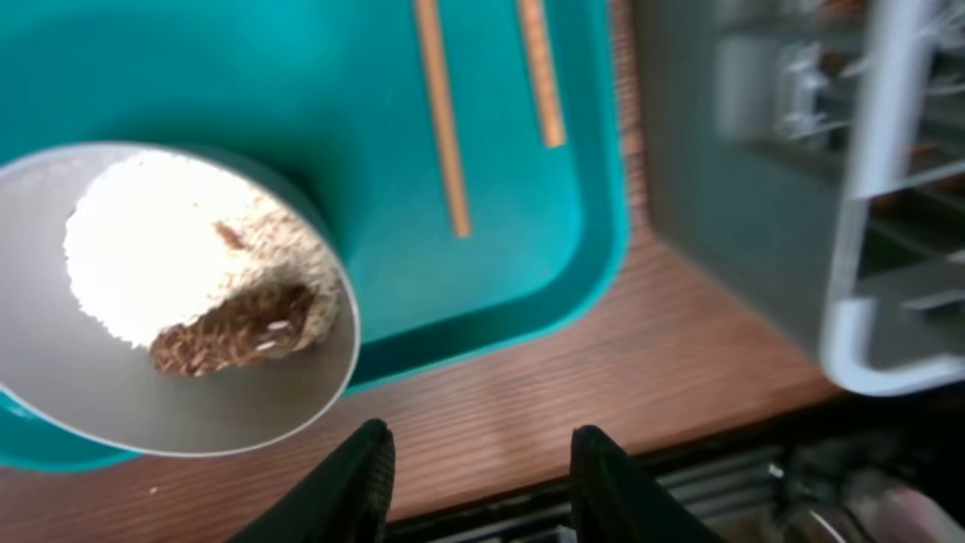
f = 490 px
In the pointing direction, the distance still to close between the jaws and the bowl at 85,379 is 7 cm.
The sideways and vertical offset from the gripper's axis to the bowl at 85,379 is 15 cm left and 4 cm down.
